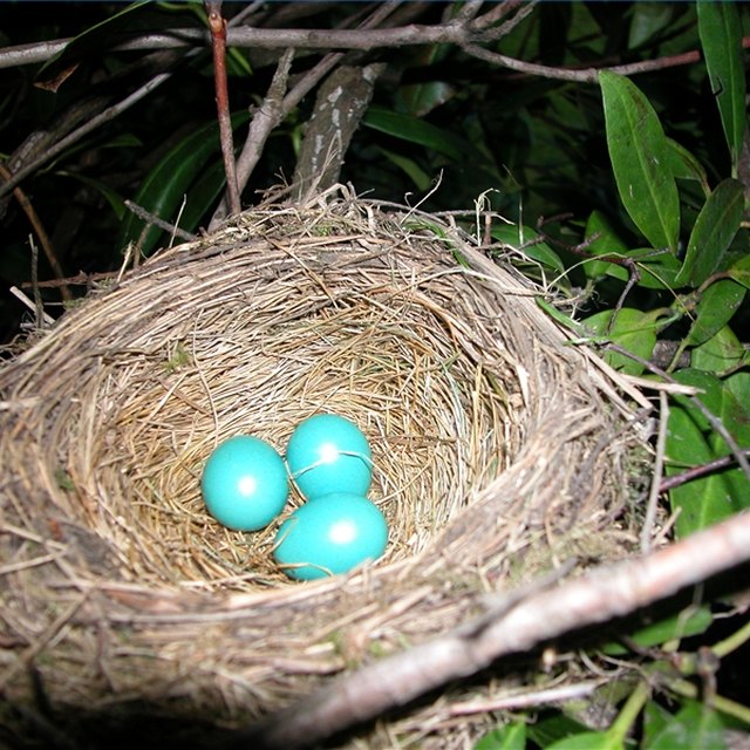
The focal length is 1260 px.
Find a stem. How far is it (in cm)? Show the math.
Pixel: (629, 713)
Opposite edges: (613, 738), (646, 683)
Span in the image = sqrt((646 - 613)^2 + (738 - 683)^2) = 64 px
Real span ≈ 1.4 cm
Depth = focal length * real span / span in the image = 1260 * 1.4 / 64 = 27.6 cm
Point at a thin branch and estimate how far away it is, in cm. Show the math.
Pixel: (656, 474)
Opposite edges: (645, 552), (666, 394)
Span in the image = sqrt((666 - 645)^2 + (552 - 394)^2) = 159 px
Real span ≈ 3.6 cm
Depth = focal length * real span / span in the image = 1260 * 3.6 / 159 = 28.5 cm
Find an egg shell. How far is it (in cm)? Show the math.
Pixel: (331, 536)
Opposite edges: (273, 556), (384, 518)
Span in the image = sqrt((384 - 273)^2 + (556 - 518)^2) = 117 px
Real span ≈ 3.1 cm
Depth = focal length * real span / span in the image = 1260 * 3.1 / 117 = 33.4 cm
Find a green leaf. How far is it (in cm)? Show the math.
Pixel: (641, 162)
Opposite edges: (613, 73), (669, 249)
Span in the image = sqrt((669 - 613)^2 + (249 - 73)^2) = 185 px
Real span ≈ 4.9 cm
Depth = focal length * real span / span in the image = 1260 * 4.9 / 185 = 33.4 cm
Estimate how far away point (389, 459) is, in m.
0.376
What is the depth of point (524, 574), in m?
0.274
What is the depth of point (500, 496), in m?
0.288
